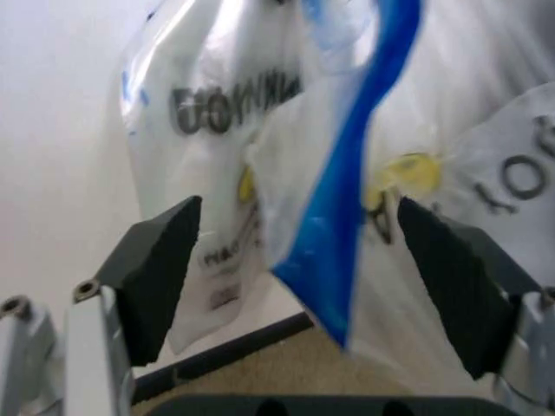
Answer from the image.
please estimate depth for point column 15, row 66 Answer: 234 millimeters
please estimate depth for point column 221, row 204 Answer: 323 millimeters
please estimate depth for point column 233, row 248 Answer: 362 millimeters
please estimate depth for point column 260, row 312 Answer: 560 millimeters
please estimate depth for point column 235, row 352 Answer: 580 millimeters
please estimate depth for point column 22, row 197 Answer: 279 millimeters
